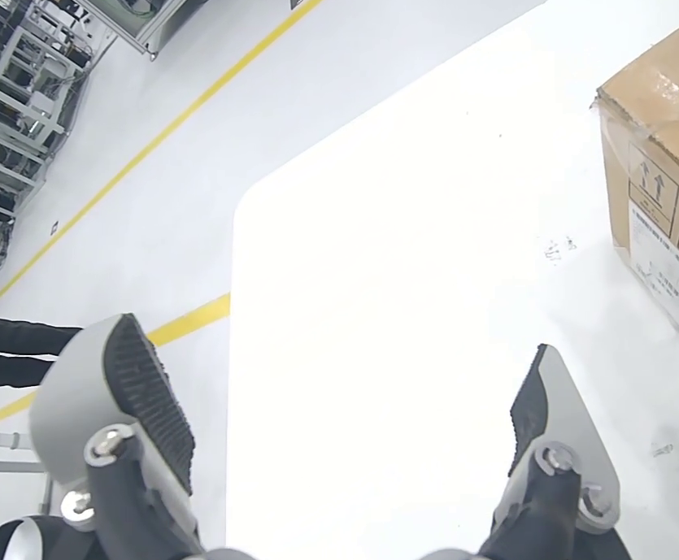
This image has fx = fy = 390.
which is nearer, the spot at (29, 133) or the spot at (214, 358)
the spot at (214, 358)
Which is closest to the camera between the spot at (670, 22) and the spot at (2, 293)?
the spot at (670, 22)
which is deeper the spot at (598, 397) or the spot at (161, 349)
the spot at (161, 349)
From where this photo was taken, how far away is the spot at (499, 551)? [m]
0.06 m
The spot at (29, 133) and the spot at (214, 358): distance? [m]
4.00 m
